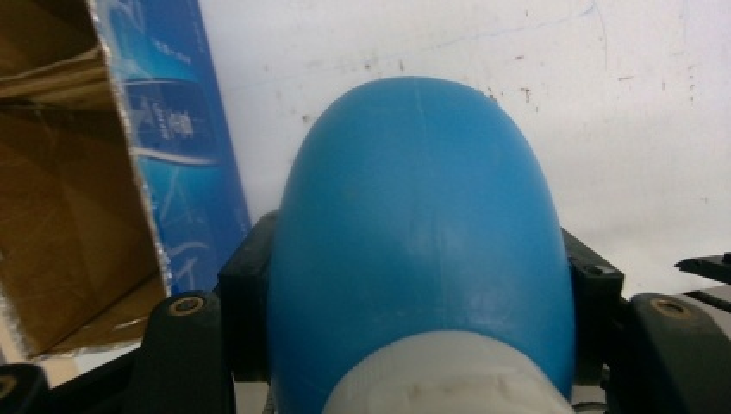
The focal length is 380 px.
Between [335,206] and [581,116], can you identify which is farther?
[581,116]

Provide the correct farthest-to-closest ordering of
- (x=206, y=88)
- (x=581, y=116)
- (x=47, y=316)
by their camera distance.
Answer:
(x=581, y=116)
(x=206, y=88)
(x=47, y=316)

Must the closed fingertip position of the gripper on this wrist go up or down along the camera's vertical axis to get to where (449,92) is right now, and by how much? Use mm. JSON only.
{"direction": "up", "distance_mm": 35}

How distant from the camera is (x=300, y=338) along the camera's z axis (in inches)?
2.75

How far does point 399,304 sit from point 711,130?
0.47m

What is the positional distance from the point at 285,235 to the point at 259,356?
0.03 metres

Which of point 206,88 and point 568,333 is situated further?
point 206,88

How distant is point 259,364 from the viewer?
0.258ft

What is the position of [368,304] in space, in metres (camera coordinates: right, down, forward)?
(0.000, 0.017, 0.066)

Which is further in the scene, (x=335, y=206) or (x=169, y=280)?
(x=169, y=280)

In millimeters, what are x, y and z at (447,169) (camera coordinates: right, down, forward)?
(16, -7, 74)

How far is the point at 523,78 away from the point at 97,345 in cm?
40.3

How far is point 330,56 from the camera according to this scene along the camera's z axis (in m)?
0.35

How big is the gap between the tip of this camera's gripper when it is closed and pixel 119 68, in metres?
0.18

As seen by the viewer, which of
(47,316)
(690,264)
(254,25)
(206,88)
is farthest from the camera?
(254,25)

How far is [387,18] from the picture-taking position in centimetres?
34.4

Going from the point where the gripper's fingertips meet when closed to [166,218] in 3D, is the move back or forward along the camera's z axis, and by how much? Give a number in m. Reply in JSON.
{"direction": "forward", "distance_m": 0.103}

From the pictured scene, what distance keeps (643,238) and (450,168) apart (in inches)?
16.69

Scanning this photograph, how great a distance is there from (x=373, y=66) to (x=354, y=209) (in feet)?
1.02

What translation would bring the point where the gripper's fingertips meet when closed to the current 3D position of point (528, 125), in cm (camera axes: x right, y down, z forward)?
(15.0, -8.8, 25.2)

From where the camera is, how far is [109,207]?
306 mm

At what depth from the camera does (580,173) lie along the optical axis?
37.7 centimetres

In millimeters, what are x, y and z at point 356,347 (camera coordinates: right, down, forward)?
(-2, 24, 64)

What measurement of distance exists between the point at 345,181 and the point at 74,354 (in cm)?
25.6

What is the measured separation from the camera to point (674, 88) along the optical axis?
36.4 centimetres

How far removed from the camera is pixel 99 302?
0.907ft

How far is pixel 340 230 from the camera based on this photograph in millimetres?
71
